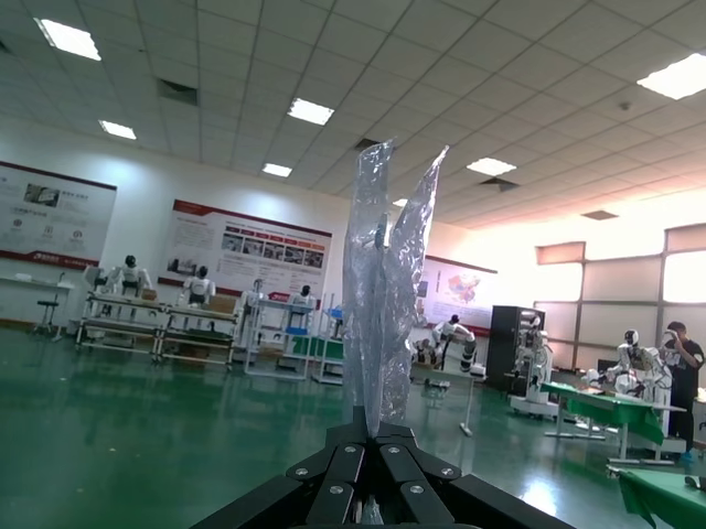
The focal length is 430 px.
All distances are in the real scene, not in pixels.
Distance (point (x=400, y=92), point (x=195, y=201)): 4.22m
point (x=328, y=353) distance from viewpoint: 6.27m
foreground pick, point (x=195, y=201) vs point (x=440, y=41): point (x=440, y=41)
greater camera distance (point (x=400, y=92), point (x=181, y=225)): point (x=181, y=225)
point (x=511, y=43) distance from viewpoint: 3.49m
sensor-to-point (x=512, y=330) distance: 7.60m
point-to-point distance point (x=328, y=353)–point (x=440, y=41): 4.27m
